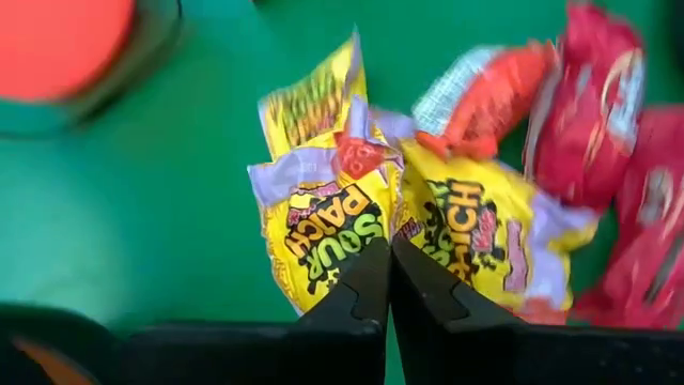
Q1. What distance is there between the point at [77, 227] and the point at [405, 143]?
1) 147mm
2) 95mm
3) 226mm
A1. 3

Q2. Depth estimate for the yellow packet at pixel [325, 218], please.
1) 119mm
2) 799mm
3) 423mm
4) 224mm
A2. 1

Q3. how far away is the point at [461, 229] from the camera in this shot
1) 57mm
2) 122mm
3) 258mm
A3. 2

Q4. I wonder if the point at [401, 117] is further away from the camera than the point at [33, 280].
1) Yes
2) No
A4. 2

